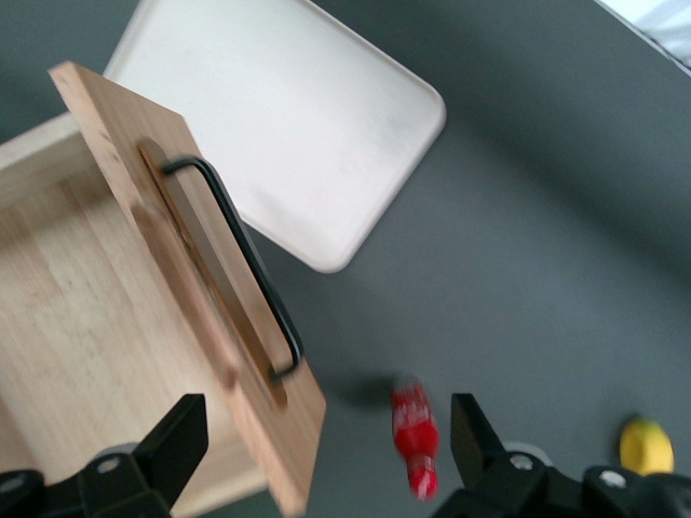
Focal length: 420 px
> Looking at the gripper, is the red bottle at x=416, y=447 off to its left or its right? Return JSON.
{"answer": "right"}
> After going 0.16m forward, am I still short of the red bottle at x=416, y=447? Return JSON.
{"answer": true}
